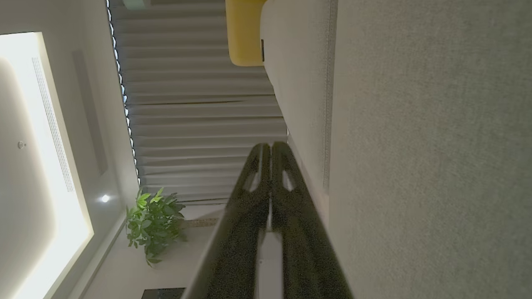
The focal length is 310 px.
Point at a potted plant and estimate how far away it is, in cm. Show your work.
Location: (154, 222)
Edge pixels: (154, 195), (157, 263)
Size in the image = √((157 - 154)² + (263 - 195)²) = 68 px
Physical size ≈ 74.9 cm
Distance = focal length × physical size / size in the image = 310 × 74.9 / 68 = 341.5 cm
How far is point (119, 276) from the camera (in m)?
3.176
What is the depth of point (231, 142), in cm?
407.0
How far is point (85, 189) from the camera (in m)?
3.406
